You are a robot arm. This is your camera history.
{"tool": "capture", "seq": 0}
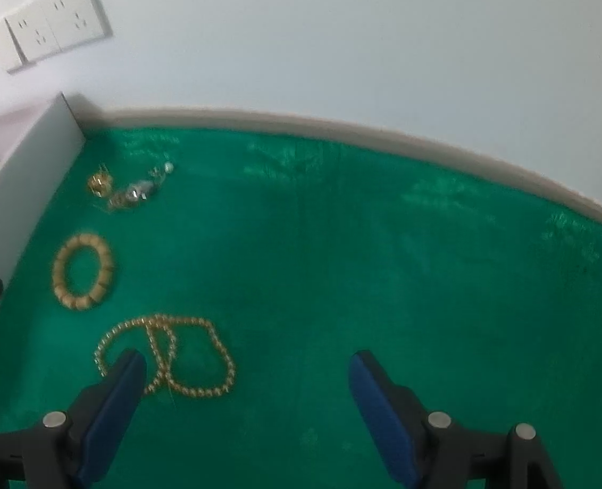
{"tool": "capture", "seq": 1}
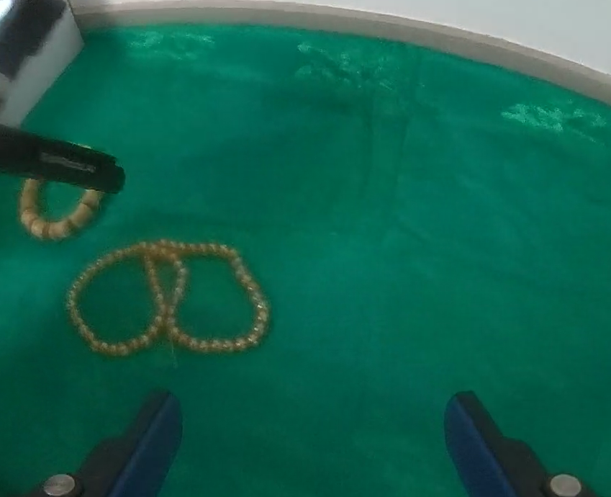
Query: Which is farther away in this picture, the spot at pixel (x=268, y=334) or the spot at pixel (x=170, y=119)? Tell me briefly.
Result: It's the spot at pixel (x=170, y=119).
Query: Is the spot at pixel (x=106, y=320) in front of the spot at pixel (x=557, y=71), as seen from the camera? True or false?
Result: True.
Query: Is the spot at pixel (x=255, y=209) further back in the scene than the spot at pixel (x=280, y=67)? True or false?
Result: False.
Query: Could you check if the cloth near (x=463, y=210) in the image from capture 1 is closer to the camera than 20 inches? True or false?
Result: True.
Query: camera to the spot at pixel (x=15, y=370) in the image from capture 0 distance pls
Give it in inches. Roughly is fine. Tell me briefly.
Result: 9 inches from the camera.
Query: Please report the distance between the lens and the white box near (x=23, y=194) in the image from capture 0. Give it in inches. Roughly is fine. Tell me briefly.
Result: Its depth is about 12 inches.
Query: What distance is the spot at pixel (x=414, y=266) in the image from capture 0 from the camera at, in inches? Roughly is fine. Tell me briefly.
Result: I'd say 12 inches.
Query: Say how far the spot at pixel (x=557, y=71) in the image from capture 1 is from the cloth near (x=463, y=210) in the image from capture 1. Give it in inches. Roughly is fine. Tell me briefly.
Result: Around 7 inches, point to point.
